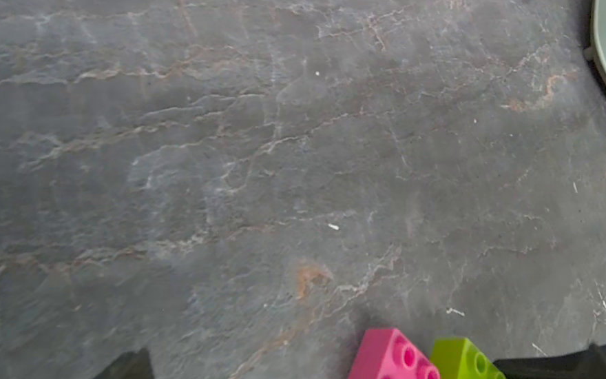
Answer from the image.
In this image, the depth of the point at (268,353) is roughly 19.0 centimetres.
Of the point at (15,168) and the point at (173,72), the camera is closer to the point at (15,168).
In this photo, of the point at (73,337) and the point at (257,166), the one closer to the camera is the point at (73,337).
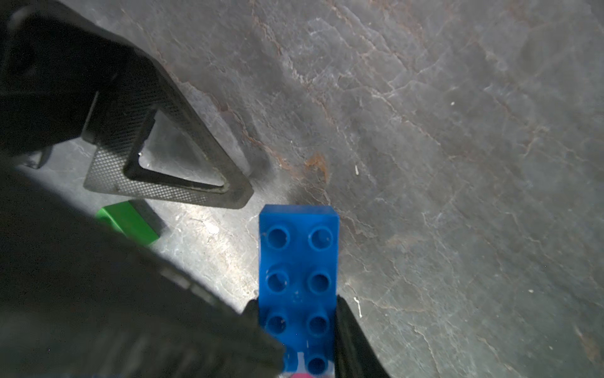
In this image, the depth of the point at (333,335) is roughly 8.5 centimetres.
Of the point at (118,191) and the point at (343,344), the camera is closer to the point at (343,344).
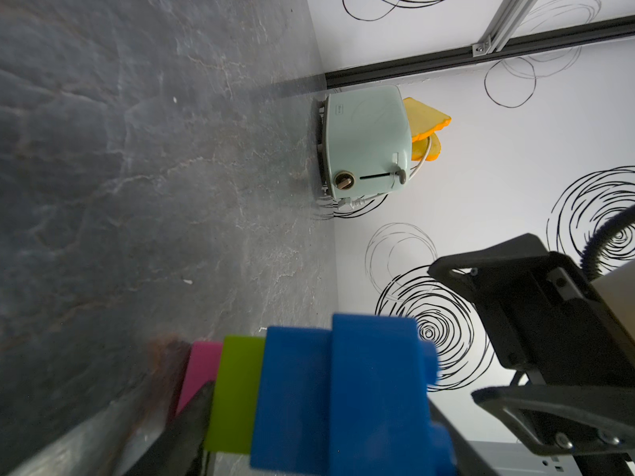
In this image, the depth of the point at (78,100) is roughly 7.1 centimetres.
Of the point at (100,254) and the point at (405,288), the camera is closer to the point at (100,254).
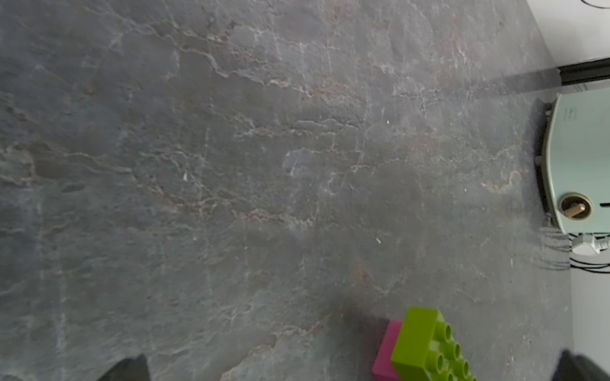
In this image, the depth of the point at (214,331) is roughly 17.7 centimetres.
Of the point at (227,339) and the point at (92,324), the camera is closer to the point at (92,324).
